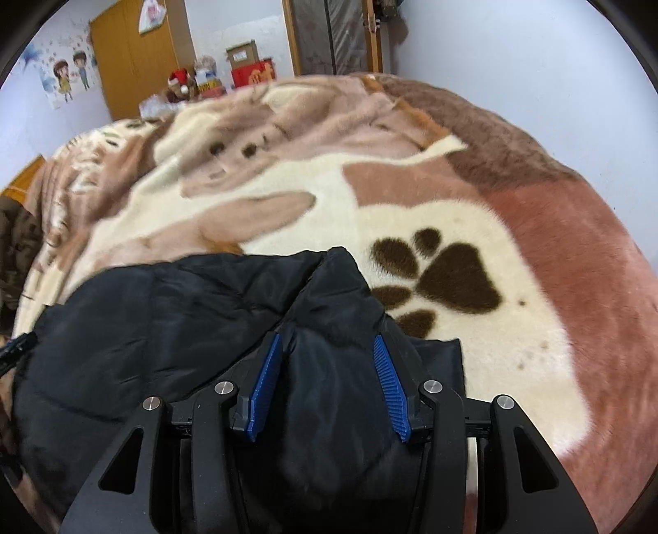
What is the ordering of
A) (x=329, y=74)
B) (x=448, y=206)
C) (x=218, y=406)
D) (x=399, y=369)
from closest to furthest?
(x=218, y=406) → (x=399, y=369) → (x=448, y=206) → (x=329, y=74)

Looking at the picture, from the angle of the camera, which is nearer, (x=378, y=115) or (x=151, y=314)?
(x=151, y=314)

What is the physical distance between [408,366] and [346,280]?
2.73 inches

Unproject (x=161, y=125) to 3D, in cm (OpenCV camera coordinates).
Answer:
(-41.4, -37.6, 44.5)

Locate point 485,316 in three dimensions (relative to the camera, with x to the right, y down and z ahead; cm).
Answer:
(12.1, 3.1, 16.6)

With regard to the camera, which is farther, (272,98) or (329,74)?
(329,74)

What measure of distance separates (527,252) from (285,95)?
1.730 ft

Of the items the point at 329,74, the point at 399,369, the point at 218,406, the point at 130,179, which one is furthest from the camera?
the point at 329,74

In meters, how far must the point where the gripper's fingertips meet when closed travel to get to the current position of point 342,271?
0.043

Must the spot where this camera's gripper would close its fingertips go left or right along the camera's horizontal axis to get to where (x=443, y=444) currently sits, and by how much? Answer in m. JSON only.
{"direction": "right", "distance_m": 0.029}

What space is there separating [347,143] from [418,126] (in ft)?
0.447

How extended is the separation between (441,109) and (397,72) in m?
2.225

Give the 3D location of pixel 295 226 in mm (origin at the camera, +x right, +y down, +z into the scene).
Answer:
(-34, -53, 266)

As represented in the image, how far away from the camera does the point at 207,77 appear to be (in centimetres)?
159.1

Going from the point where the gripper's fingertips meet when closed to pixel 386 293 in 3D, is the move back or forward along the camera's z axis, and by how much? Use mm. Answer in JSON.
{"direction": "forward", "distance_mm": 75}

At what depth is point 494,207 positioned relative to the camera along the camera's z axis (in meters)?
0.215

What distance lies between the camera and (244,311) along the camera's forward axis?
0.151 meters

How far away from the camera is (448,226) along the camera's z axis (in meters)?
0.228

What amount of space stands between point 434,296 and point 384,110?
1.598ft

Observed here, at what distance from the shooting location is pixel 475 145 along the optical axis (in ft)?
0.965

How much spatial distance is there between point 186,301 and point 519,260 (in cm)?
26.6

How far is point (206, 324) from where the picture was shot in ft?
0.469

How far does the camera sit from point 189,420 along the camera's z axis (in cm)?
6.0

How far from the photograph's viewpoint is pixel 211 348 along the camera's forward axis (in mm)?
138

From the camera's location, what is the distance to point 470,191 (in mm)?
243

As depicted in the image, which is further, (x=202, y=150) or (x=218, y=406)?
(x=202, y=150)

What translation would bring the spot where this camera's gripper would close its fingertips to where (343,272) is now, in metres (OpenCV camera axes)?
(0.008, -0.038, 0.016)
